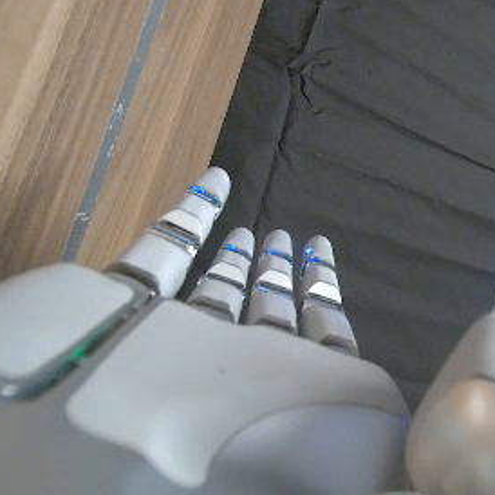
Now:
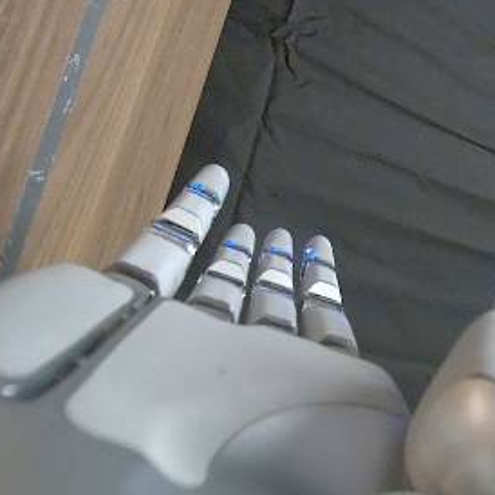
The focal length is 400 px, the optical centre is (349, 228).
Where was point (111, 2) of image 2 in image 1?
[150, 55]
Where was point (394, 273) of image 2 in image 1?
[407, 295]
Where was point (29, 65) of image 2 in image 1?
[82, 120]
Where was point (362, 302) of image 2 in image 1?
[370, 318]
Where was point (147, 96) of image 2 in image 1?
[176, 133]
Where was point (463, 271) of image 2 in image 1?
[475, 293]
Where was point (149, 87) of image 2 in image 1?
[178, 125]
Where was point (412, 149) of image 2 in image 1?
[424, 172]
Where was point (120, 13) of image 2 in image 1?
[157, 63]
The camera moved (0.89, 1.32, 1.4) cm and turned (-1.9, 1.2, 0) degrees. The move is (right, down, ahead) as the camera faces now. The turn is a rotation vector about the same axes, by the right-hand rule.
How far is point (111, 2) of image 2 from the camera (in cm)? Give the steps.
Match in image 1: (150, 55)
Lens distortion: small, but non-square pixels can throw off triangulation
Estimated depth ≈ 24.6 cm
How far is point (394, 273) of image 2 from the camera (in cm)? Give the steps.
Match in image 1: (407, 295)
Lens distortion: small
Corrected for the turn = (407, 295) rotated by (1.9, -1.2, 0) degrees = (398, 281)
Parallax in y = 281 - 273 = 8 px, too small to triangulate
Estimated depth ≈ 67.3 cm
